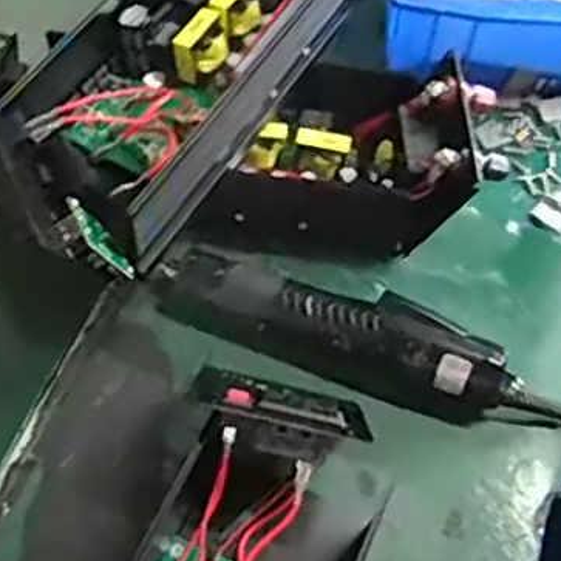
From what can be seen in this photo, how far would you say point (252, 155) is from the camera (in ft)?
1.904

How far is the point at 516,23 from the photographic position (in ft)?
1.963

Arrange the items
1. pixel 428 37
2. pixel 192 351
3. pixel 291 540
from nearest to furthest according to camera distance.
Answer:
pixel 291 540 < pixel 192 351 < pixel 428 37

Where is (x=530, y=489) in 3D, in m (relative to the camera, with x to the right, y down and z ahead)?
(0.138, 0.115, 0.500)

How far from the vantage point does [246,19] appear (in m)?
0.565

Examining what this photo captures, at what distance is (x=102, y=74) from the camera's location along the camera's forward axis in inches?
21.22

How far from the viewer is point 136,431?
20.05 inches

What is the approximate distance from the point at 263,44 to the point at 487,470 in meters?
0.275

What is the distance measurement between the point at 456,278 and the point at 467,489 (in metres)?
0.136

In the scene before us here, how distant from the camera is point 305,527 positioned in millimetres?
488

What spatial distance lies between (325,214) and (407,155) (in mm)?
65

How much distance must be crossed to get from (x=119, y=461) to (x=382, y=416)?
0.150 metres

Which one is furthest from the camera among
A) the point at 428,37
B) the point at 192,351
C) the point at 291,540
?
the point at 428,37

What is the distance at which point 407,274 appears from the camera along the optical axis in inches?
22.55

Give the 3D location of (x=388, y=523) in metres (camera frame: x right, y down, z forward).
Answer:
(0.058, 0.129, 0.481)

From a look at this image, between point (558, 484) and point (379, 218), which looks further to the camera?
point (379, 218)

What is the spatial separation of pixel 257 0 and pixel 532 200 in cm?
22.1

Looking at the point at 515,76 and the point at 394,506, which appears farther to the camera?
the point at 515,76

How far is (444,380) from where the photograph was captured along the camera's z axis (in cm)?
50.6

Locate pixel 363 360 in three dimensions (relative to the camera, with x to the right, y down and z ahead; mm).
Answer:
(48, 46, 519)

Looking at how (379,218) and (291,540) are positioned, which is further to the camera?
(379,218)

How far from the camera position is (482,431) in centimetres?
51.5

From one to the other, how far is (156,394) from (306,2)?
0.250m
